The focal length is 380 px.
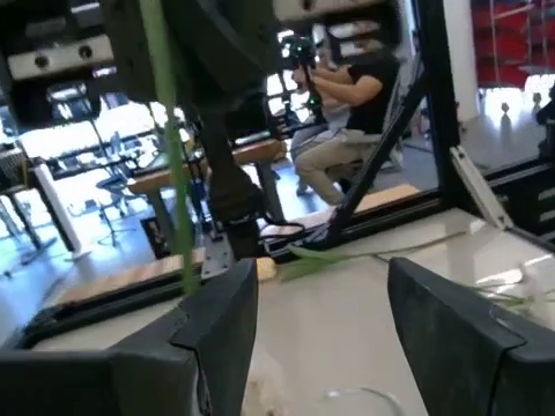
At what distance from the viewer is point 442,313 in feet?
0.243

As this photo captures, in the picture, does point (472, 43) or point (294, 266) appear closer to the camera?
point (294, 266)

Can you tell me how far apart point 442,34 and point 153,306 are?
629mm

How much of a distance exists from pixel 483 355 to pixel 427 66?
2.014 feet

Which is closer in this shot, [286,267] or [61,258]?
[286,267]

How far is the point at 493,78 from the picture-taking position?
177.55 inches

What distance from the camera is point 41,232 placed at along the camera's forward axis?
395.1cm

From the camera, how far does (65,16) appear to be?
172 millimetres

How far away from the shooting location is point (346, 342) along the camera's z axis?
1.385 feet

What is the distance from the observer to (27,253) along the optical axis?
4059mm

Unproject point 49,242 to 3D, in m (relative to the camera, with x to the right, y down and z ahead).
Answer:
(-2.512, 0.378, 4.160)

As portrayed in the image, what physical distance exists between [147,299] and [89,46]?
1.679 feet

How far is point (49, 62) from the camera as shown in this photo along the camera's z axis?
0.564ft

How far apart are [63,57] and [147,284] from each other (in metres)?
0.545

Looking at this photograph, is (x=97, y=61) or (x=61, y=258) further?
(x=61, y=258)

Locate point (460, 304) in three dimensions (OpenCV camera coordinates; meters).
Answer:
(0.037, 0.019, 0.074)

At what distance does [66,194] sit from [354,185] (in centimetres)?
382.1

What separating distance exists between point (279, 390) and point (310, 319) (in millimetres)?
120

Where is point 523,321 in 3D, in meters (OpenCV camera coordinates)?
(0.045, 0.021, 0.066)

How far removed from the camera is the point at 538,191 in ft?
2.223

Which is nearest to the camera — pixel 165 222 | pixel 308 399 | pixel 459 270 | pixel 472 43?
pixel 308 399

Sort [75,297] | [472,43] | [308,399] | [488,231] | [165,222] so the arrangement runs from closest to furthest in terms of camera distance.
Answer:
[308,399], [488,231], [75,297], [165,222], [472,43]

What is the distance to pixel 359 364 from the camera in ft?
1.263
